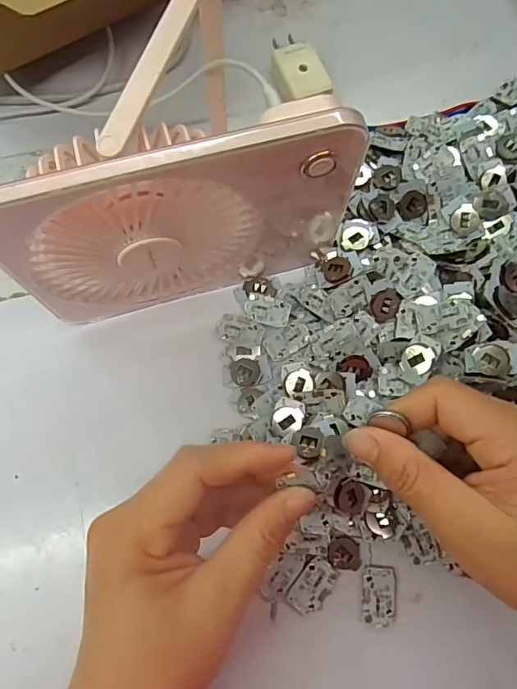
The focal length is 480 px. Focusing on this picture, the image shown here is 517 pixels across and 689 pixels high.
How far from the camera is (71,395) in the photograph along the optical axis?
302 millimetres

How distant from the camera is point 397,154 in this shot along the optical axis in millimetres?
335

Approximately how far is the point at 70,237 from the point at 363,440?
0.564 feet

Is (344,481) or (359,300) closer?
(344,481)

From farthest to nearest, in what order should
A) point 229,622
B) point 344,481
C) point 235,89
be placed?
point 235,89, point 344,481, point 229,622

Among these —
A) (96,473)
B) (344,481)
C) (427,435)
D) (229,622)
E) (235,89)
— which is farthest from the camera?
(235,89)

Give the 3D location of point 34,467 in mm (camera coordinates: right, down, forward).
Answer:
(-135, 74, 288)

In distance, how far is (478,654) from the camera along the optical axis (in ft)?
0.86

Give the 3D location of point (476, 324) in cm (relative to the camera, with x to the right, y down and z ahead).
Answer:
(12.7, -1.2, 28.0)

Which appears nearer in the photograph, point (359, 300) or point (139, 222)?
point (139, 222)

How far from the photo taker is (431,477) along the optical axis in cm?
20.5

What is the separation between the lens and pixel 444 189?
320mm

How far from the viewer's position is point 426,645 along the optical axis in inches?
10.38

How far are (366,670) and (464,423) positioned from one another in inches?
6.20

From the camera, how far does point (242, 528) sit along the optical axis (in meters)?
0.21

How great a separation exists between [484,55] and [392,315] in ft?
0.80

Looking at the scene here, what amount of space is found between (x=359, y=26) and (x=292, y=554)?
0.40 m

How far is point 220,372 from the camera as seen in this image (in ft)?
1.00

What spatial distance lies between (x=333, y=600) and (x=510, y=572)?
10.9 cm

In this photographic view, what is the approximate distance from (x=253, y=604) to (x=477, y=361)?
7.44 inches

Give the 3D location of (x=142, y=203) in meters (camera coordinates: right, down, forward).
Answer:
(-0.058, -0.071, 0.240)

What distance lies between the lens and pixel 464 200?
31.6 cm

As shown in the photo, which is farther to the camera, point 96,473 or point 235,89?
point 235,89
